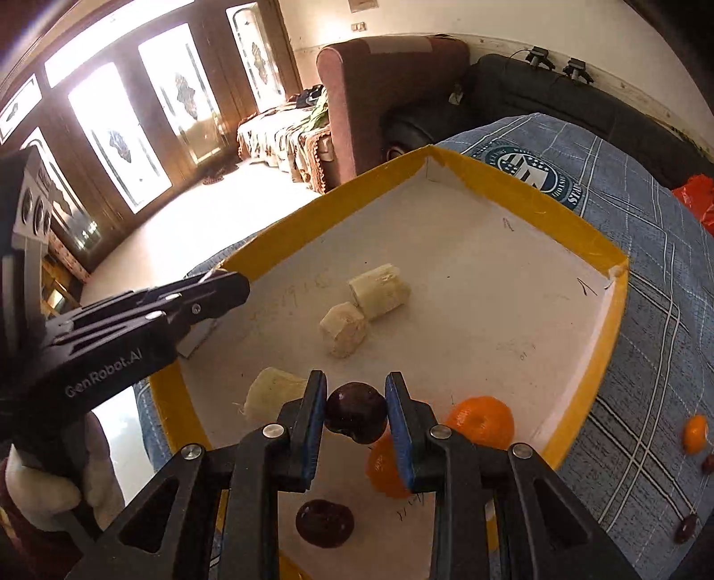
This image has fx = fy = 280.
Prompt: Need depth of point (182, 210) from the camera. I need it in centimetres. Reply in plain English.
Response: I'd say 198.7cm.

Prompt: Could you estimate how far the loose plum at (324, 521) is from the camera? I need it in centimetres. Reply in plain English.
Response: Roughly 10.0cm.

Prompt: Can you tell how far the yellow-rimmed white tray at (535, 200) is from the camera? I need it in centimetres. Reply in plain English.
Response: About 19.0cm.

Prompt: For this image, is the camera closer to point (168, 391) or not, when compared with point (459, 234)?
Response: yes

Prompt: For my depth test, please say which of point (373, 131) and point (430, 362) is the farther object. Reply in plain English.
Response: Point (373, 131) is further.

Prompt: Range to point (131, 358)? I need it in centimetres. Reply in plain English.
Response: It's about 6.4cm away.

